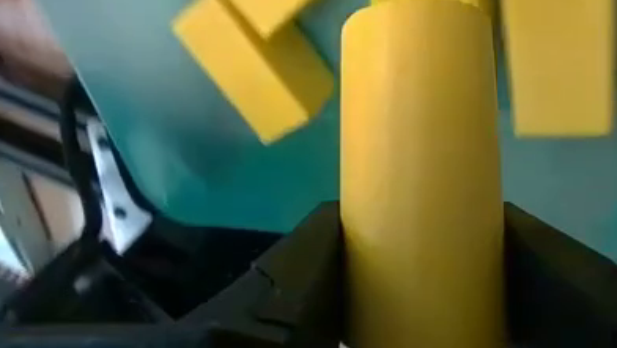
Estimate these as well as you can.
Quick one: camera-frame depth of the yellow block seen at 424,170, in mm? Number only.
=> 82
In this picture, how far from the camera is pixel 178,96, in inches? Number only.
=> 10.8
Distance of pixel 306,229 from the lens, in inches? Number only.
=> 3.6
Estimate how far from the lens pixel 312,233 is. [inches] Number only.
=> 3.4
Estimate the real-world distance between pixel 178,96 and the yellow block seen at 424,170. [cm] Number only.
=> 21.5
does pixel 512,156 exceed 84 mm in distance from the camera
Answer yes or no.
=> yes
